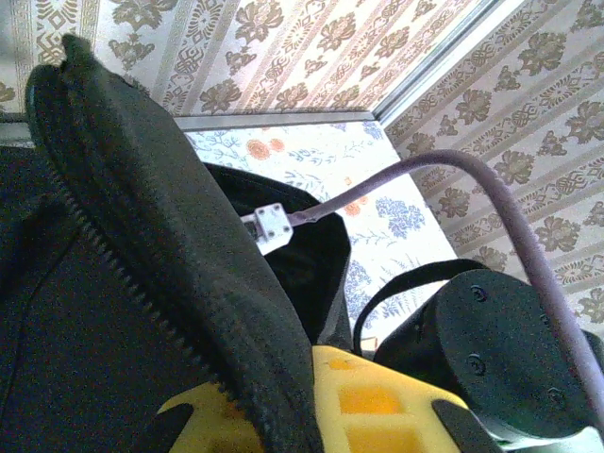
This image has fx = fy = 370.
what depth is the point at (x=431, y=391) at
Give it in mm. 67 millimetres
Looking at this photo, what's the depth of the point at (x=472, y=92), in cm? 70.4 centimetres
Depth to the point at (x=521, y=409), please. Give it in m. 0.108 metres
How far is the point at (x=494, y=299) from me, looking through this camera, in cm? 13.0 centimetres
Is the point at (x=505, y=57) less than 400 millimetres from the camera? no
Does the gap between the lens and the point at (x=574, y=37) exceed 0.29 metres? yes
